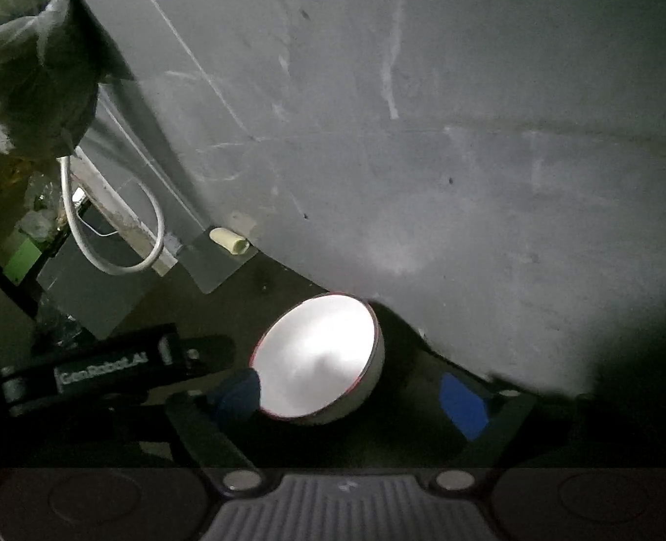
[request] The point at (226, 171) — depth? Give it in meters.
[reply] 0.247
[request] how much farther is the point at (112, 249) compared to the point at (469, 233)
Give it in meters.
[reply] 0.888
[request] Tell me the distance between the camera and the point at (408, 251). Give it in meters.
[reply] 0.133
[request] I'm trying to tell which is farther from the camera, the point at (351, 208) or the point at (465, 459).
[reply] point at (351, 208)
[request] How far is the point at (449, 310) from where the picture was taken? Give it in meters.
[reply] 0.142
[request] What's the spatial distance between the point at (226, 171) and the point at (449, 310)? Give it in meters.
[reply] 0.184
[request] Tell me the distance between the point at (112, 249) and the point at (408, 251). Give it in meters.
[reply] 1.113
